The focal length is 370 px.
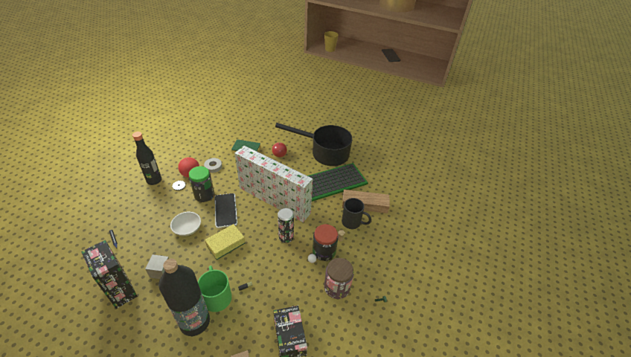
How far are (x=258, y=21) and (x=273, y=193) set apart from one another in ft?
5.766

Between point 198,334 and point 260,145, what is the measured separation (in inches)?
32.77

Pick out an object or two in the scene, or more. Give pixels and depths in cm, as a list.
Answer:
- mug [213,287]: 115.1 cm
- pot [328,140]: 168.6 cm
- can [286,225]: 121.2 cm
- bottle [146,161]: 136.6 cm

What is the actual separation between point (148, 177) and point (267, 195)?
474 mm

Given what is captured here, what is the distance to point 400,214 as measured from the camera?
1.403 metres

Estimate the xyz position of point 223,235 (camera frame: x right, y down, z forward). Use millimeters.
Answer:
(-314, 195, 1252)

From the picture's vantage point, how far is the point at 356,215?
128.7 cm

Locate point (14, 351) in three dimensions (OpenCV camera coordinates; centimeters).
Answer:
(-81.9, 47.1, 99.6)

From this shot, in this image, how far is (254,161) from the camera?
130.1 centimetres

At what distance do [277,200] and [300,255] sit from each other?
0.228m

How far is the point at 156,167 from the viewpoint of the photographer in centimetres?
142.1

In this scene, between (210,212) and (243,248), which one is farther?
(210,212)

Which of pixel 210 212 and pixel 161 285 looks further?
pixel 210 212

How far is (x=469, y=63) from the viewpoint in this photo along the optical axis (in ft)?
7.579

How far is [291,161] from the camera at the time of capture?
1590mm

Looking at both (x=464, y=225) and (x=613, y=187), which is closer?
(x=464, y=225)

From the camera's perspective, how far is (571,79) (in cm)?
222.0

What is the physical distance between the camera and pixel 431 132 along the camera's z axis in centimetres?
178.0
